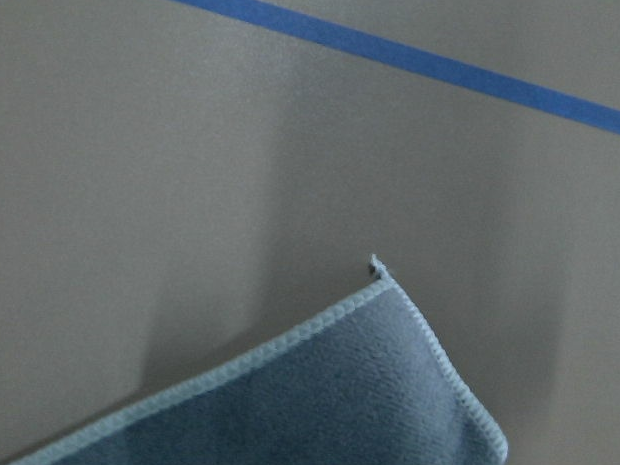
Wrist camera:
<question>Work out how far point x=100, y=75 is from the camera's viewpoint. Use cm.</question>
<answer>16.8</answer>
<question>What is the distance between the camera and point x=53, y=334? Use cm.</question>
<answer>15.7</answer>
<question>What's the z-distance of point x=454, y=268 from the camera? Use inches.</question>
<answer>7.1</answer>
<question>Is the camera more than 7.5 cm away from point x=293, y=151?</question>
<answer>Yep.</answer>
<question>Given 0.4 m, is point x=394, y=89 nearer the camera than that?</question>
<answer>Yep.</answer>
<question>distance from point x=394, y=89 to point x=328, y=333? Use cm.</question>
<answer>9.9</answer>
